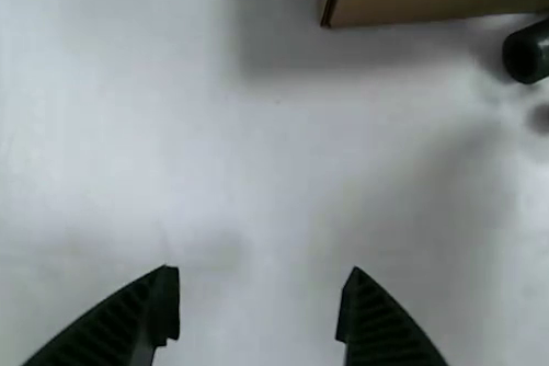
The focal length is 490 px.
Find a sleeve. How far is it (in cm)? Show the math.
Pixel: (532, 47)
Endpoints: (527, 26), (527, 83)
Size in pixels = 83 - 26 = 57 px
Real size: about 1.8 cm
Distance = focal length * real size / size in pixels = 490 * 1.8 / 57 = 15.5 cm
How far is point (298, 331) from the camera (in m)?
0.164
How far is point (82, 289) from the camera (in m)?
0.171
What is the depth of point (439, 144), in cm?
17.3
